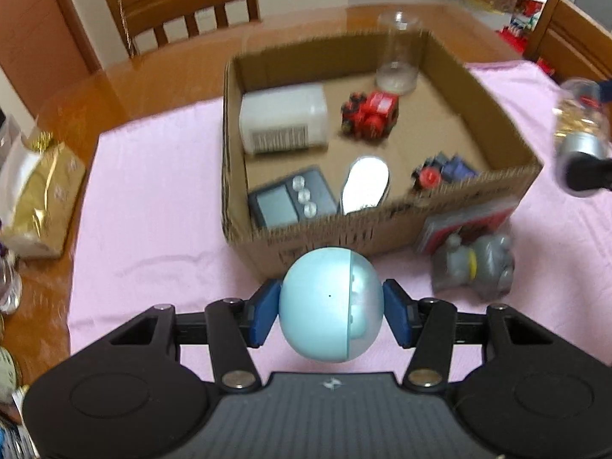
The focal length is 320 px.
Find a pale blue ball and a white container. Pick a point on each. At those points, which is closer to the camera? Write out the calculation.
Pale blue ball: pixel (327, 303), depth ≈ 12.9 cm
White container: pixel (285, 121), depth ≈ 27.5 cm
Depths: 12.9 < 27.5
Answer: pale blue ball
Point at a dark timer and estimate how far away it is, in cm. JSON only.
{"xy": [291, 201], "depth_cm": 26.6}
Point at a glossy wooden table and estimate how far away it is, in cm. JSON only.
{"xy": [136, 82], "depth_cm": 43.2}
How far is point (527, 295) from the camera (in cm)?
23.8
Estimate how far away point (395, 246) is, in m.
0.254
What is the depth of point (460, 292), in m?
0.243
